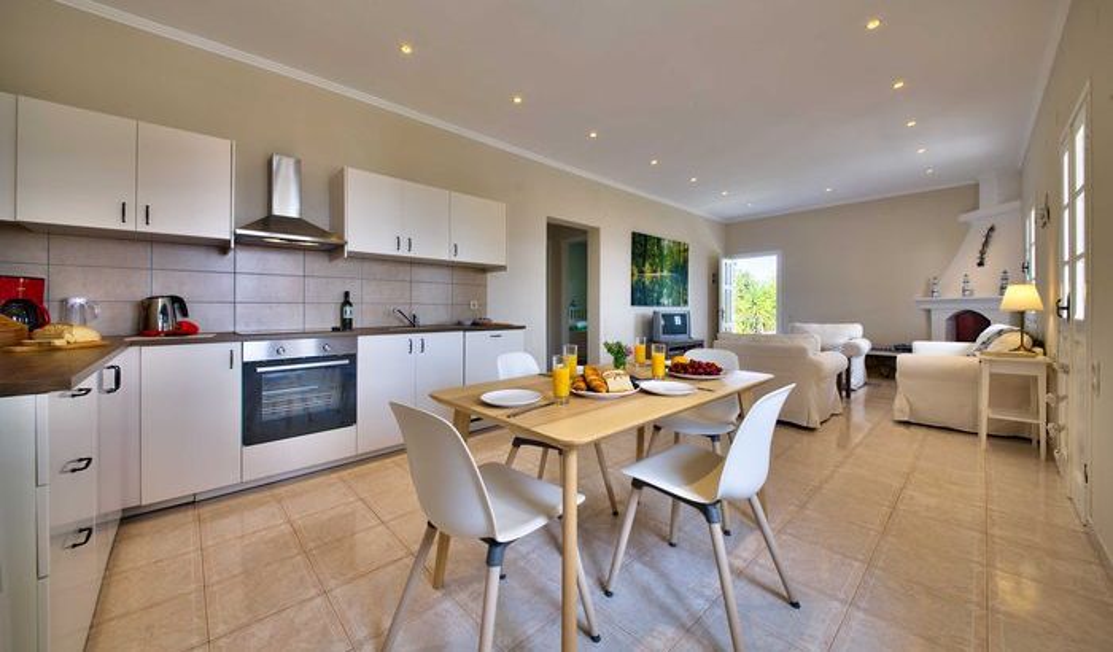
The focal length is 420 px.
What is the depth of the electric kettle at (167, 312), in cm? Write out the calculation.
Edges: (140, 314), (189, 314)
Real size ≈ 27.4 cm
Size in the image = 189 − 140 = 49 px
Distance from the camera = focal length × real size / size in the image = 420 × 27.4 / 49 = 234.9 cm
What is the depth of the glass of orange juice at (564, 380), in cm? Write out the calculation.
Edges: (564, 356), (561, 403)
Real size ≈ 16.8 cm
Size in the image = √((564 − 561)² + (403 − 356)²) = 47 px
Distance from the camera = focal length × real size / size in the image = 420 × 16.8 / 47 = 150.1 cm
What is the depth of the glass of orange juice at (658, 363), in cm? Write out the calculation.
Edges: (658, 342), (658, 379)
Real size ≈ 16.7 cm
Size in the image = 379 − 342 = 37 px
Distance from the camera = focal length × real size / size in the image = 420 × 16.7 / 37 = 189.6 cm
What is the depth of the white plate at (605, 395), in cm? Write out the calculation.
Edges: (572, 394), (637, 393)
Real size ≈ 24.1 cm
Size in the image = √((637 − 572)² + (394 − 393)²) = 65 px
Distance from the camera = focal length × real size / size in the image = 420 × 24.1 / 65 = 155.7 cm
